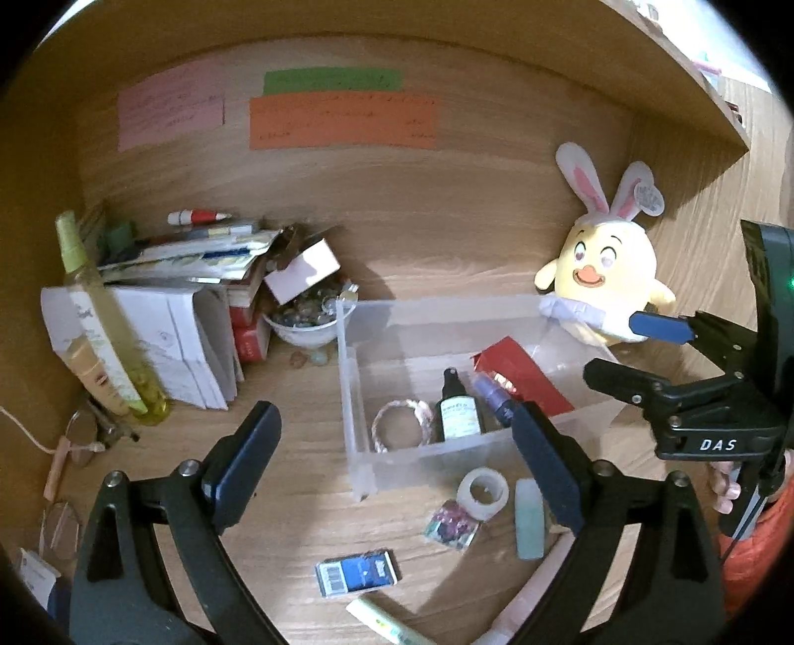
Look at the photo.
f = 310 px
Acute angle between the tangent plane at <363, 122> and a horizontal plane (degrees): 89
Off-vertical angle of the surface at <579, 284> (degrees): 17
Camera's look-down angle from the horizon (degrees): 37
